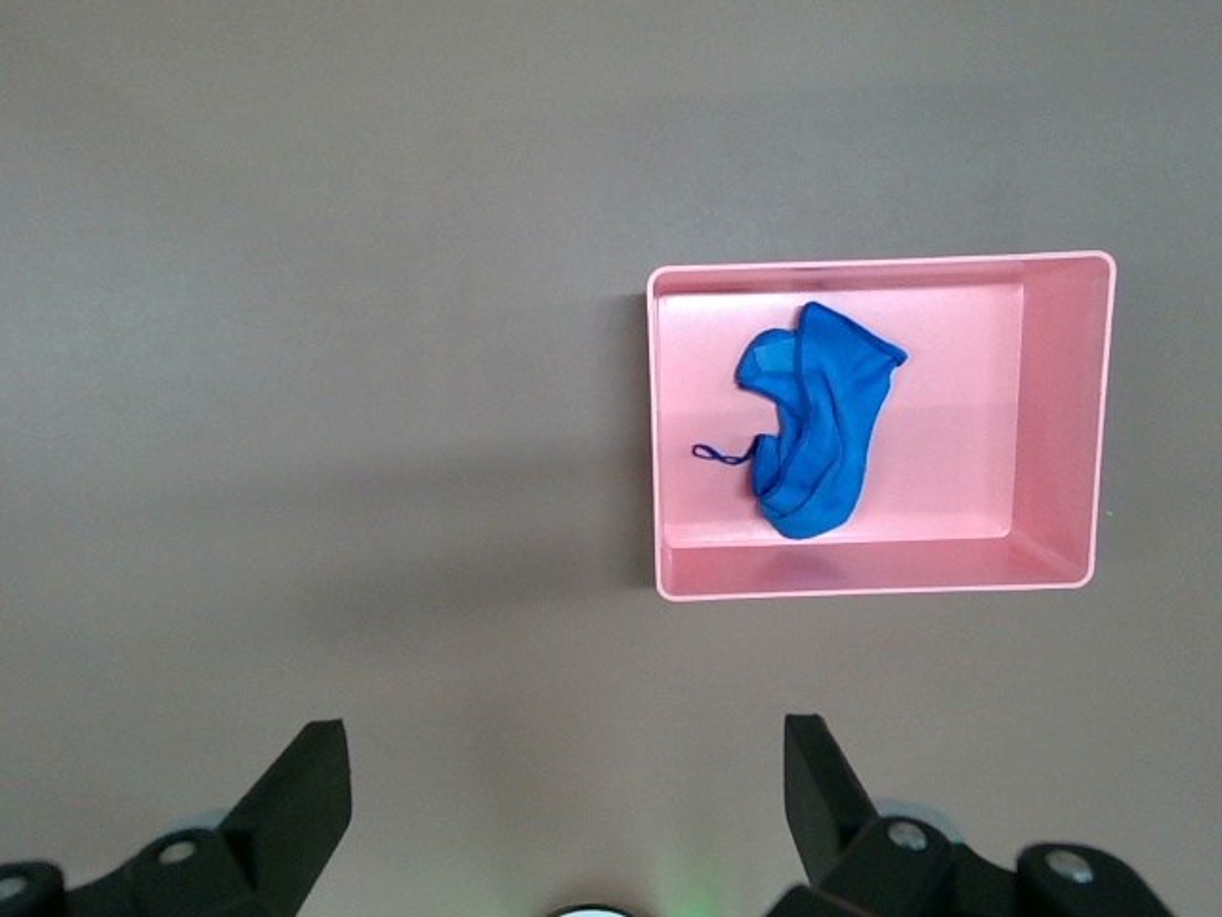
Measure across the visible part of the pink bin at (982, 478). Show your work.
True size ≈ 33.3 cm
Edge pixels: (654, 433), (1102, 419)
Size in the image = √((1102 - 654)² + (433 - 419)²) = 448 px
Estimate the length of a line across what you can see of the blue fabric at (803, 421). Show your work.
True size ≈ 16.5 cm
Edge pixels: (760, 502), (856, 324)
Size in the image = √((856 - 760)² + (502 - 324)²) = 202 px
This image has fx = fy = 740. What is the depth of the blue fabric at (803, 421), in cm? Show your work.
Depth = focal length · true size / size in the image = 740 · 16.5 / 202 = 60.4 cm
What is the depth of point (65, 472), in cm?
64.9
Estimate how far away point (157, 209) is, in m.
0.608
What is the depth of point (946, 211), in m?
0.593
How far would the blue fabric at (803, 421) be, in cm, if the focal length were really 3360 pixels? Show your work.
Depth = focal length · true size / size in the image = 3360 · 16.5 / 202 = 274.5 cm
